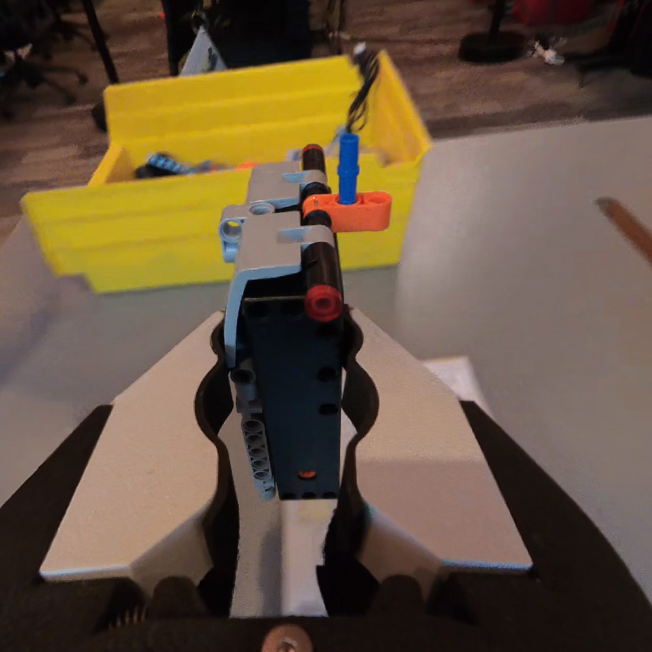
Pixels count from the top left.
Judging by eye, the grey-and-black brick assembly at x=289, y=369 is 0.119 metres from the camera.
The camera depth at the orange beam at x=354, y=211 is 0.117 metres.
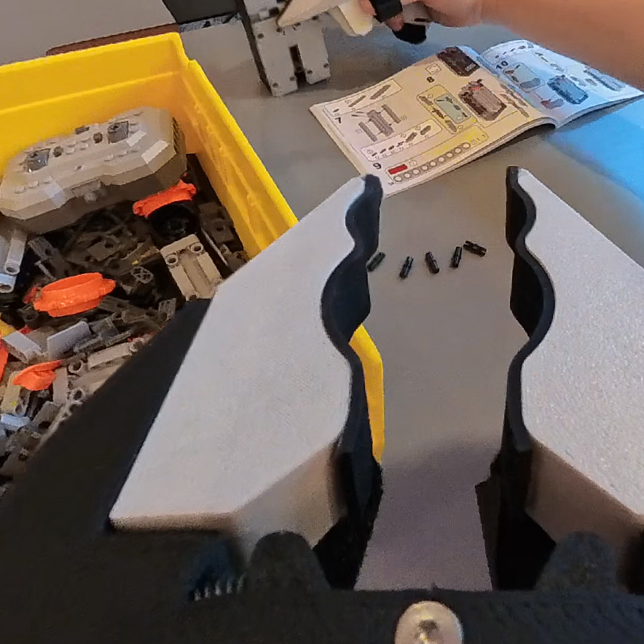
Judging by eye, the assembly at x=288, y=55 is 0.483 metres from the camera.
The camera depth at point x=381, y=639 is 0.055 metres.
